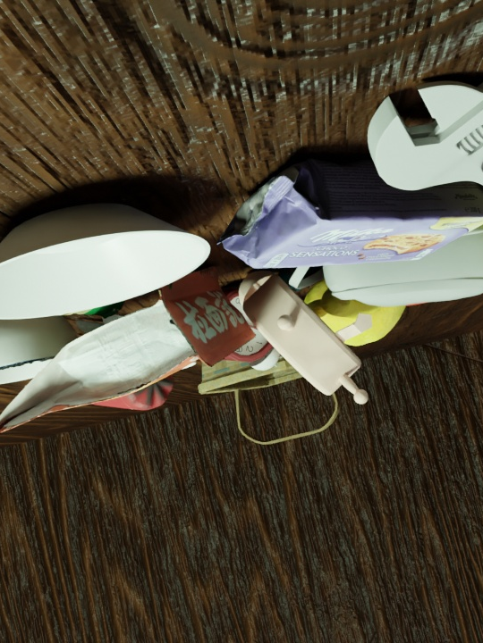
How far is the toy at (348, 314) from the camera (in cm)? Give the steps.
Edge pixels: (304, 297), (395, 325)
Actual size ~ 11.4 cm
Size in pixels = sqrt((395 - 304)**2 + (325 - 297)**2) = 95 px
Focal length ~ 820 px
Distance from the camera = focal length * actual size / size in pixels = 820 * 11.4 / 95 = 98.4 cm
